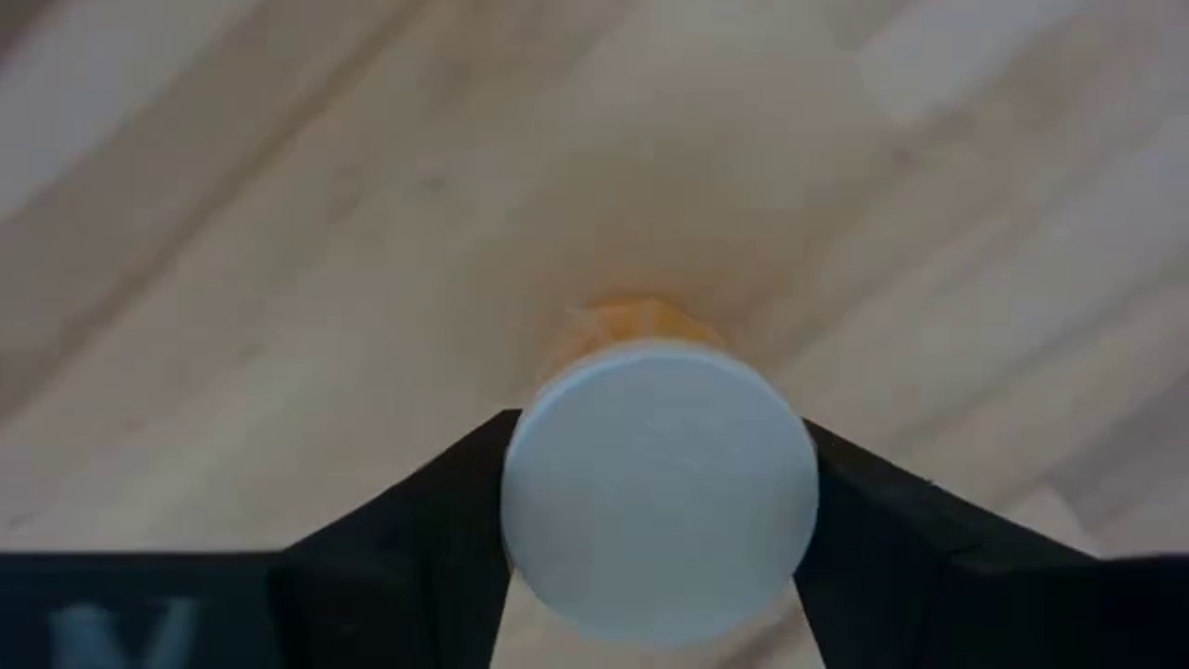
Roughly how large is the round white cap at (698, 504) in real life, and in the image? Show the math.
Real size ≈ 4.3 cm
Edge pixels: (524, 410), (800, 560)
Apparent size = √((800 − 524)² + (560 − 410)²) = 314 px
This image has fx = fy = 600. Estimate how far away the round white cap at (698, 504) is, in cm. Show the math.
Distance from the camera = focal length × real size / apparent size = 600 × 4.3 / 314 = 8.2 cm
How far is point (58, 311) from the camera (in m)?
0.139
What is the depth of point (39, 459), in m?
0.147
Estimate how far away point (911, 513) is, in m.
0.068
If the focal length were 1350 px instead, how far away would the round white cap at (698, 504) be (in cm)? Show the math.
Distance from the camera = focal length × real size / apparent size = 1350 × 4.3 / 314 = 18.5 cm
